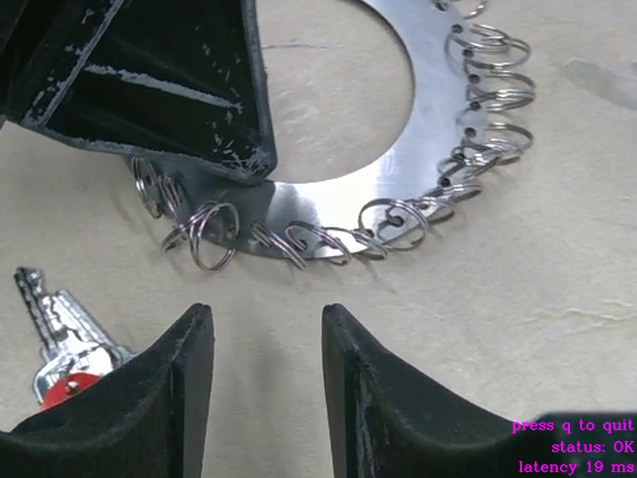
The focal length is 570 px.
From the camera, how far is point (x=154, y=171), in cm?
~19.2 cm
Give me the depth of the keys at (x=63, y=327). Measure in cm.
~17.2 cm
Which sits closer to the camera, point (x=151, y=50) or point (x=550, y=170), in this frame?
Point (x=151, y=50)
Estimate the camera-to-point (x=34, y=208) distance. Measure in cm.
~18.6 cm
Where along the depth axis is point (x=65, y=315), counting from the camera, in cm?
~17.4 cm
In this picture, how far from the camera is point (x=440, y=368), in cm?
~18.2 cm
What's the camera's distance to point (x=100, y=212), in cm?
~18.8 cm
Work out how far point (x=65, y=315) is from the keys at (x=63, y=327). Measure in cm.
~0.4 cm
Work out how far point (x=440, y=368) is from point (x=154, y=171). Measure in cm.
~11.5 cm
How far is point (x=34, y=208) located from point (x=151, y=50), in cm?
~8.1 cm
